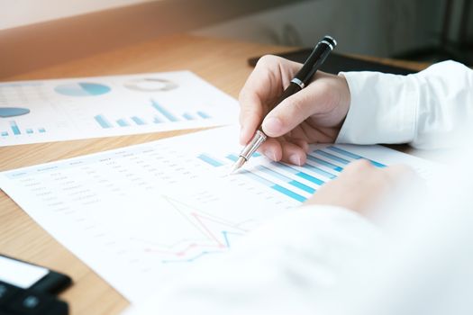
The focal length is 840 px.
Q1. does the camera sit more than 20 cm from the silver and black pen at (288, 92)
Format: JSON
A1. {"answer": true}

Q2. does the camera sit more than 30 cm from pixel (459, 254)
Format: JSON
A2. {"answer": true}

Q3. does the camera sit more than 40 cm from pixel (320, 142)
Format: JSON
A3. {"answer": true}

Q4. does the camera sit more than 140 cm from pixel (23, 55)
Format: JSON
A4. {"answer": false}

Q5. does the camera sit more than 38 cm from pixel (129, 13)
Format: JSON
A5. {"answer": true}

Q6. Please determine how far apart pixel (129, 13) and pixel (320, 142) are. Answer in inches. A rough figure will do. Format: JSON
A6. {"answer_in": 14}

